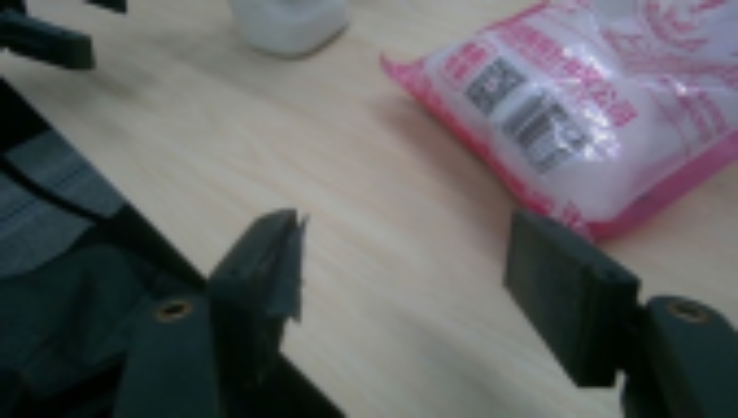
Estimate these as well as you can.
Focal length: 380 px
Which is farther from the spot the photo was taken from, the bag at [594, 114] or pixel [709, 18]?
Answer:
It's pixel [709, 18].
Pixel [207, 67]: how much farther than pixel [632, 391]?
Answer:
Pixel [207, 67] is 228 mm farther back.
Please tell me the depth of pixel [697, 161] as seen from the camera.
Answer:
Somewhere near 132 mm.
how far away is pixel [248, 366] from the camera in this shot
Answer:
Looks like 67 mm.
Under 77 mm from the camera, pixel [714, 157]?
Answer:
no
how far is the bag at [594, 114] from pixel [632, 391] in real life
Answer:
About 101 mm, straight-line.
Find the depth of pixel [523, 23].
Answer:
165 mm, roughly.
